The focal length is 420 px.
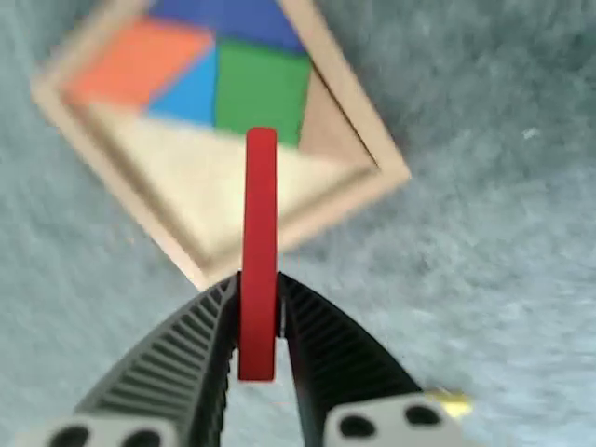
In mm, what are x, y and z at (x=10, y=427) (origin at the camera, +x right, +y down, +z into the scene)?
(-244, 172, 355)

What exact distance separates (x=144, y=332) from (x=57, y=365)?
86mm

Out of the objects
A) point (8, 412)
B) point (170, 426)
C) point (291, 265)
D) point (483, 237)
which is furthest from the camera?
point (8, 412)

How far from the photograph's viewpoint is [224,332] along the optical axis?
0.335ft

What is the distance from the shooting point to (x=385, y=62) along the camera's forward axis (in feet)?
0.54

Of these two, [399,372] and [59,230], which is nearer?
[399,372]

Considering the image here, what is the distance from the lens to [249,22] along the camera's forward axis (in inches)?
6.21

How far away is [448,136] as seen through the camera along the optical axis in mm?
173

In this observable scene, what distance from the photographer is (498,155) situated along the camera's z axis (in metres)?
0.17

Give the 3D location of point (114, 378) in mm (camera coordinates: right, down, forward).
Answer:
(-36, 30, 84)

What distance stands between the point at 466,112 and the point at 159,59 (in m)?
0.12

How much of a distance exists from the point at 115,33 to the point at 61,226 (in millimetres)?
115

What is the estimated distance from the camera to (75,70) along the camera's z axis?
0.585 feet

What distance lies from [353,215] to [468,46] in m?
0.08

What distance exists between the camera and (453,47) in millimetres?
157

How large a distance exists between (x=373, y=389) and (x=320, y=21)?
13.0 cm

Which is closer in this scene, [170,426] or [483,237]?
[170,426]

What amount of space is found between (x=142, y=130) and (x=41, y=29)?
57 mm

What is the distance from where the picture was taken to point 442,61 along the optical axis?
0.525ft

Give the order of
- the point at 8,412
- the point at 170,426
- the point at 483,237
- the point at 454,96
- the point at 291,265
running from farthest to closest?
the point at 8,412 → the point at 291,265 → the point at 483,237 → the point at 454,96 → the point at 170,426

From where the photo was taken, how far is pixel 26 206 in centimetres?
22.8

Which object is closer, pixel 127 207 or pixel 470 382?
pixel 127 207

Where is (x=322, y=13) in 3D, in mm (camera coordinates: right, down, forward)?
(10, -79, 157)
